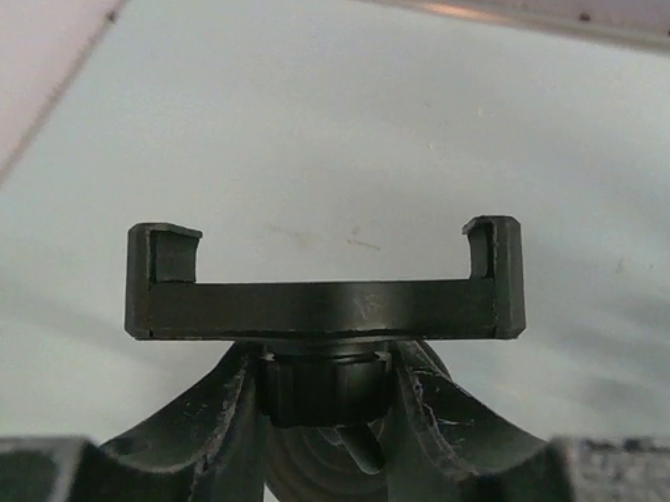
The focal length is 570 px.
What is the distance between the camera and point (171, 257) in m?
0.118

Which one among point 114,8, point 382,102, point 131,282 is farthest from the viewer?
point 114,8

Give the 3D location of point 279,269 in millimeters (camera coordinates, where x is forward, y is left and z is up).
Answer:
(424, 41, -14)

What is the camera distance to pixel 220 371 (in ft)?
0.351

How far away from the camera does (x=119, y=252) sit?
17.55 inches

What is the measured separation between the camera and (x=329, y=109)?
0.489 meters

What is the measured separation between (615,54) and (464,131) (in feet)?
0.508

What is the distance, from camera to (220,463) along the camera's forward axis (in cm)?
6.6

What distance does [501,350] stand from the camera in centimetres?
37.8

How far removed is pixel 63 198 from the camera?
0.476 metres

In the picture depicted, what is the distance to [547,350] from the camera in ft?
1.231

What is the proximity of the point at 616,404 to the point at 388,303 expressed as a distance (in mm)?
314

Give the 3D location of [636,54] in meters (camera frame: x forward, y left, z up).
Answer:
(0.482, -0.259, 0.169)

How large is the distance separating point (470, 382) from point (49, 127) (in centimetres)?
42.5

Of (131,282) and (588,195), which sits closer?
(131,282)

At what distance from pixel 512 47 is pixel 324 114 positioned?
0.177 m

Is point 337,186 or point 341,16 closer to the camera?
point 337,186

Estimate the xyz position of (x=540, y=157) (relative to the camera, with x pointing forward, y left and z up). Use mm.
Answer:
(444, -163, 73)

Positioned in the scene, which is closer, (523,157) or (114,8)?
(523,157)

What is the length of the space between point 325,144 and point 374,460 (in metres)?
0.371

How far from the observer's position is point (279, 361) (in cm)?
11.3

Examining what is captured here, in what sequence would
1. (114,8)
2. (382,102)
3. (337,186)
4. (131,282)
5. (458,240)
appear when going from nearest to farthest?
(131,282) < (458,240) < (337,186) < (382,102) < (114,8)

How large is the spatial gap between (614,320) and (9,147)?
0.515 meters
